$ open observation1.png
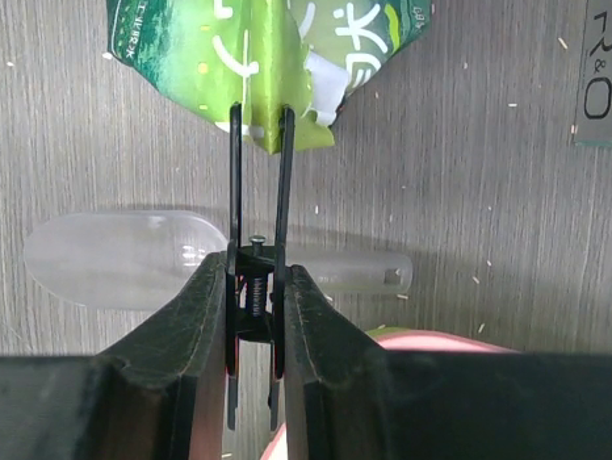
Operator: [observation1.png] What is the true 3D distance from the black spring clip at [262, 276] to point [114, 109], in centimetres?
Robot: 22.6
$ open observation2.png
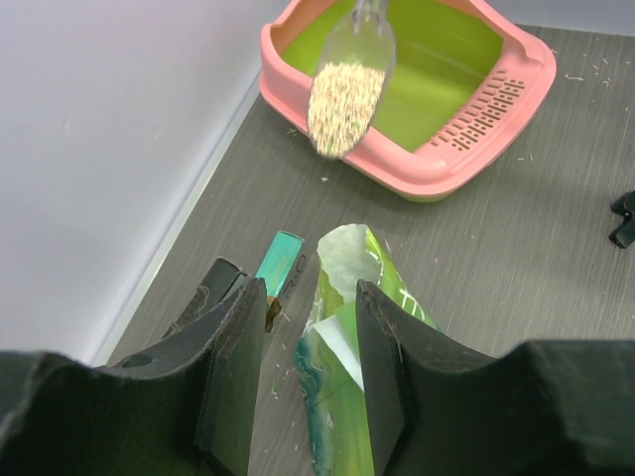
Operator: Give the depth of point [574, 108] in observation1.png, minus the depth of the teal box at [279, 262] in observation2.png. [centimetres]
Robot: -17.2
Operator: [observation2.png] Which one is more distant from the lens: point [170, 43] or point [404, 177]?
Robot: point [170, 43]
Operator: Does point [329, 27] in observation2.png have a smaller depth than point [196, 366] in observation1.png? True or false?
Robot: False.
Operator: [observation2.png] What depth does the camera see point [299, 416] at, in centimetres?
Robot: 47.4
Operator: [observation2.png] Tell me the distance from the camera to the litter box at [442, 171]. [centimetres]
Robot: 44.3
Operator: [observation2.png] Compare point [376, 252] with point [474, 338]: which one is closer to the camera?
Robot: point [376, 252]
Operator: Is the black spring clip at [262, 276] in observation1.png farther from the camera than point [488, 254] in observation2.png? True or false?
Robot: False.
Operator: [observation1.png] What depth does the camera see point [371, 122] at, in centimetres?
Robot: 32.6
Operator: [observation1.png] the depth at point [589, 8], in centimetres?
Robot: 31.7
